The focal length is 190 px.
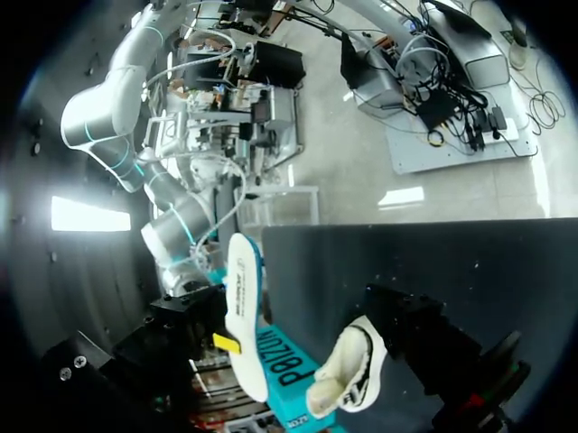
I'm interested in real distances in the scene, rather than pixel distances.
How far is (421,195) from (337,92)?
105.2cm

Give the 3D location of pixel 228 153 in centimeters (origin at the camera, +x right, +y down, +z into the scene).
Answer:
(-122.8, -127.9, 326.9)

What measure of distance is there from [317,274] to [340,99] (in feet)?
4.549

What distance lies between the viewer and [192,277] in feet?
1.102

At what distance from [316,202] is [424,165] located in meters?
1.014

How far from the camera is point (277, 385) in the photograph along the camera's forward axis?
361 mm

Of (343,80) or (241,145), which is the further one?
(241,145)

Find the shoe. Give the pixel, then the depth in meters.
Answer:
[348,372], 0.281 meters

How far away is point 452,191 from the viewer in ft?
2.184

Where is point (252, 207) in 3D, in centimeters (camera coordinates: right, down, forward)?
(-70.8, -23.8, 315.9)

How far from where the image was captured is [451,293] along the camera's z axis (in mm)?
163

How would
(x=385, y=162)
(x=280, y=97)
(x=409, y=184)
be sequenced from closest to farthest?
(x=409, y=184)
(x=385, y=162)
(x=280, y=97)

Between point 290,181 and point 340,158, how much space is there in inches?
31.84

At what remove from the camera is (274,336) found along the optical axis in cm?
62.8

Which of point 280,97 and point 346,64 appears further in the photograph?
point 280,97

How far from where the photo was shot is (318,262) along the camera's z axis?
16.39 inches

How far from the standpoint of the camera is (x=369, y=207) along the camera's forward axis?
1.161 metres

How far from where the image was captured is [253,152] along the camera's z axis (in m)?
3.128
